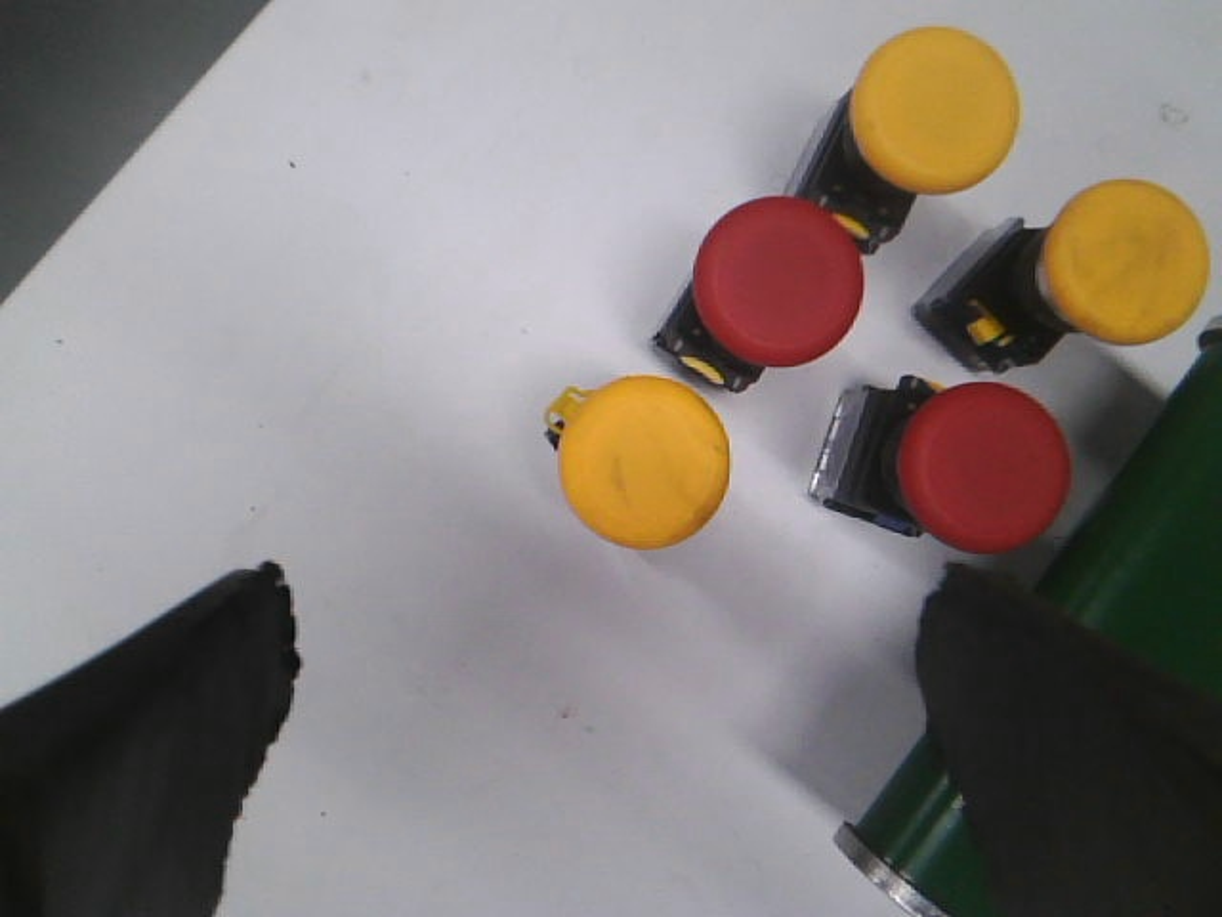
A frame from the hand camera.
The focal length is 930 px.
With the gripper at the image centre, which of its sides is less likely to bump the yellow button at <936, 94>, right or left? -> Left.
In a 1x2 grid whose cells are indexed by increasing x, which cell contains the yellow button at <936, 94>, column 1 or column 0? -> Column 1.
